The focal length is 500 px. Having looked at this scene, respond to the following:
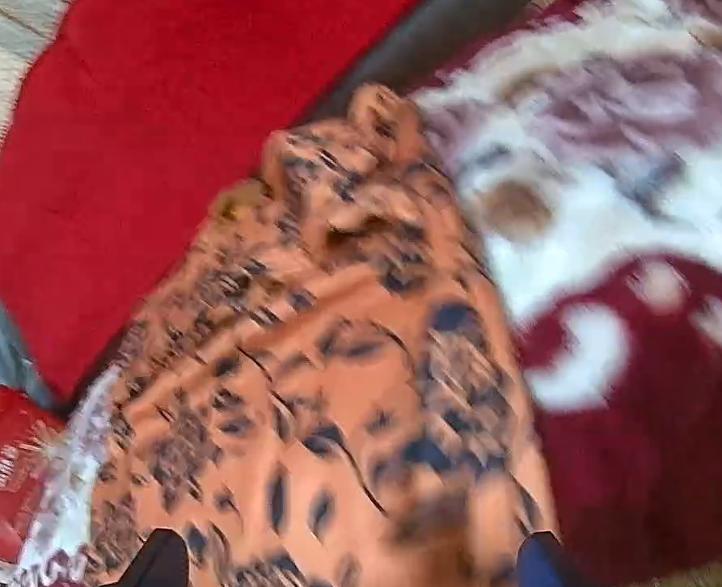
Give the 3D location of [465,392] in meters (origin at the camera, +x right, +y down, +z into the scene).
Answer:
(0.037, 0.034, 0.169)

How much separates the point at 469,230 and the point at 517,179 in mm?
48

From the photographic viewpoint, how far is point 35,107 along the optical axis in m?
0.74

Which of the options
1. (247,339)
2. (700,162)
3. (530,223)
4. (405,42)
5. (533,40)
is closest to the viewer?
(700,162)

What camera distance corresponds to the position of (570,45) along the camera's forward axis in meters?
0.32

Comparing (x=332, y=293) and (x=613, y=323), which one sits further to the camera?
(x=332, y=293)

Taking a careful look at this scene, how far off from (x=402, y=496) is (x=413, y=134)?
0.24 m

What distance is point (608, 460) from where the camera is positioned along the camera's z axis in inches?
5.42

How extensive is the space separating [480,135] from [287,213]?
0.502 feet

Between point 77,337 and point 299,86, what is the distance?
2.067 ft

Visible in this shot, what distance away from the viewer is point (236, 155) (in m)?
0.61

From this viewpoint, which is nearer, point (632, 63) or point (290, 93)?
point (632, 63)

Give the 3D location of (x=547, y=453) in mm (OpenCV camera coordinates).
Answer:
(63, 51, 151)

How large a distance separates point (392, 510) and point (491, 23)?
18.73 inches

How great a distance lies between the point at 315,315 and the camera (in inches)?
10.33

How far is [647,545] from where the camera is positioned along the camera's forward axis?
117mm

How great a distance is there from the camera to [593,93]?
10.03 inches

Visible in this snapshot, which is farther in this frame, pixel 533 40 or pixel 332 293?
pixel 533 40

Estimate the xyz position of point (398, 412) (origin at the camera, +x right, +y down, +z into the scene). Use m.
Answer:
(0.015, 0.048, 0.195)

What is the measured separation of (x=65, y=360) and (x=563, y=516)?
3.257ft

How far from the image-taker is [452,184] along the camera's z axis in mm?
286

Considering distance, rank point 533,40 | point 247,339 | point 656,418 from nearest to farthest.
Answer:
1. point 656,418
2. point 247,339
3. point 533,40

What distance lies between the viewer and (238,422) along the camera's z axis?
0.861ft
